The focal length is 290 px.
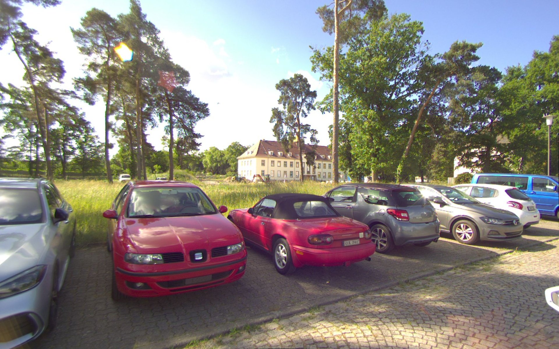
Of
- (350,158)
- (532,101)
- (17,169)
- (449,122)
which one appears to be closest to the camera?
(449,122)

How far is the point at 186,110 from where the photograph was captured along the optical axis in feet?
157

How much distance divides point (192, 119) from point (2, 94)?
63.1 metres

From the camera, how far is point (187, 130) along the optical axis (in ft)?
154

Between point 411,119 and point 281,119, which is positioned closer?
point 411,119

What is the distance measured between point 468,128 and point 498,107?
22.5ft

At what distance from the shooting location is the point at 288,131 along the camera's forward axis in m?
57.4

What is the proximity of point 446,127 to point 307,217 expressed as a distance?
41.8 metres

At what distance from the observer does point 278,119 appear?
5682 cm

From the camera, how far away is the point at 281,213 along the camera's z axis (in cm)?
505

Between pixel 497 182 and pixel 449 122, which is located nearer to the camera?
pixel 497 182

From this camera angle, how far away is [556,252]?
20.6ft

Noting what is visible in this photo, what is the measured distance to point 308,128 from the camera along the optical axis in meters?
56.6

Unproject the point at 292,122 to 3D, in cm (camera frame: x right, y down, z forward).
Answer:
(215, -1040, 5778)

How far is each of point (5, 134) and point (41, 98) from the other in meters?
49.3

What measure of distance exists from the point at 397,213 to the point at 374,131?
130 feet

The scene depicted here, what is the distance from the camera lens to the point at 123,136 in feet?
168

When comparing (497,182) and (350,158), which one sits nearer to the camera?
(497,182)

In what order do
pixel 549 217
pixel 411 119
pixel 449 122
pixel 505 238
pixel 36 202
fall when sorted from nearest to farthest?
pixel 36 202
pixel 505 238
pixel 549 217
pixel 449 122
pixel 411 119

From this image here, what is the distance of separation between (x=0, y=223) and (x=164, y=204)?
3.15m

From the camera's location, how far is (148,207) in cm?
533

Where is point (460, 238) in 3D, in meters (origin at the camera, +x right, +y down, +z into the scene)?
(4.70, 1.55, 7.52)

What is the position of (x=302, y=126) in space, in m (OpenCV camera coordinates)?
(4.18, -9.68, 56.98)
